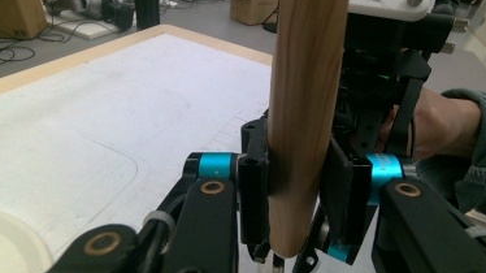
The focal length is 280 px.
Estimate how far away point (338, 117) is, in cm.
16.7
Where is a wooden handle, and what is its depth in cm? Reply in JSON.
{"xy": [304, 104], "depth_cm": 7.9}
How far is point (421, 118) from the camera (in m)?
0.181
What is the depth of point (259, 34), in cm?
267.7
